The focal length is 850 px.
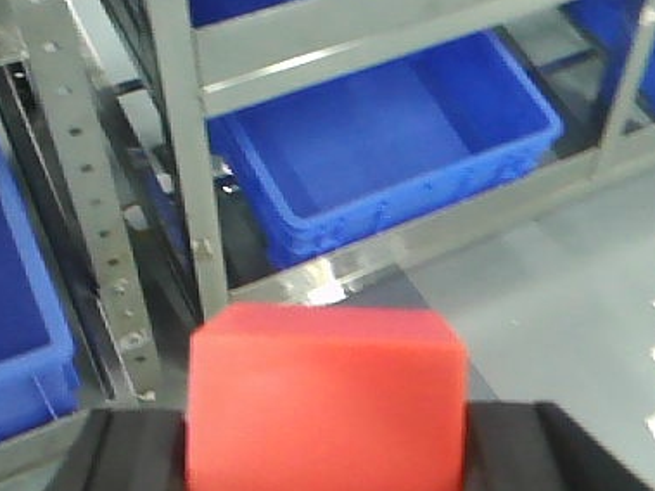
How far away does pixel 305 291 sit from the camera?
1.226 meters

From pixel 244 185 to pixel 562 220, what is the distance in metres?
0.556

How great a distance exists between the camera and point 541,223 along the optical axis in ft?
4.638

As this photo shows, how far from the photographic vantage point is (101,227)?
0.859 metres

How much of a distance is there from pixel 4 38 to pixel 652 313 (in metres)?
0.998

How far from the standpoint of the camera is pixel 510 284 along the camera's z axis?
1.328 metres

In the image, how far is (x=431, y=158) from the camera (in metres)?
1.309

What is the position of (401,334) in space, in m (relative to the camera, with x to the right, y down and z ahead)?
(0.009, 0.011, 0.106)

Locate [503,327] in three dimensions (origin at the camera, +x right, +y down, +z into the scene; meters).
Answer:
(0.260, 0.122, 1.272)

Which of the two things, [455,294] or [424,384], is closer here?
[424,384]

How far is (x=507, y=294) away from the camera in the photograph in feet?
4.313

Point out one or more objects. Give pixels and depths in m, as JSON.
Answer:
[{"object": "red block", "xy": [324, 455], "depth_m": 0.105}, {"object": "shelf", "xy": [424, 25], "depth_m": 0.931}]

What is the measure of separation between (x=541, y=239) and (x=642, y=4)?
41.1 centimetres

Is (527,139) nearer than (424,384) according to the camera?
No

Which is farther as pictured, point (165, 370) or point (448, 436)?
point (165, 370)

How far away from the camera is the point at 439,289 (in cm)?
132.6

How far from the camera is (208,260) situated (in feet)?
3.386

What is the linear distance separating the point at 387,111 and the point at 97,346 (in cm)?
59.2
